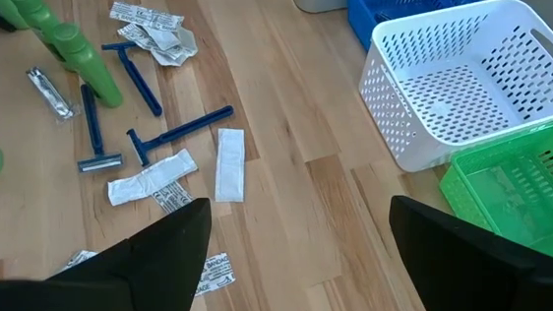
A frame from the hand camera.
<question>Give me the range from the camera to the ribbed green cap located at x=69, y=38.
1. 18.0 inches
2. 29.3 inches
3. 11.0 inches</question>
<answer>3</answer>
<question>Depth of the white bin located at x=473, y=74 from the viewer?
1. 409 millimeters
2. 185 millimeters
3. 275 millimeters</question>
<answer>1</answer>
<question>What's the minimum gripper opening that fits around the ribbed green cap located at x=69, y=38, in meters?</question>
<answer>0.025 meters</answer>
